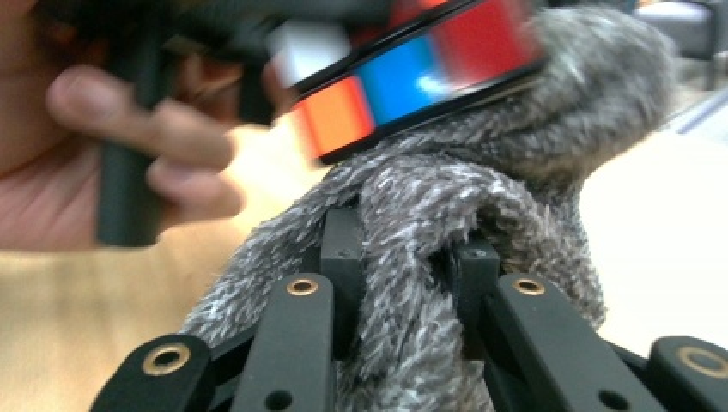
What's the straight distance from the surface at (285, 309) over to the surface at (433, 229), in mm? 33
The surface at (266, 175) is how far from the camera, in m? 0.332
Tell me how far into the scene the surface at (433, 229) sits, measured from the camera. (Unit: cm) 7.6
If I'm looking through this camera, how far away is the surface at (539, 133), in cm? 8.4
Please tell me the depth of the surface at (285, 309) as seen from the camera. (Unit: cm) 6.4
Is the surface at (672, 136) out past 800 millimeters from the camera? No
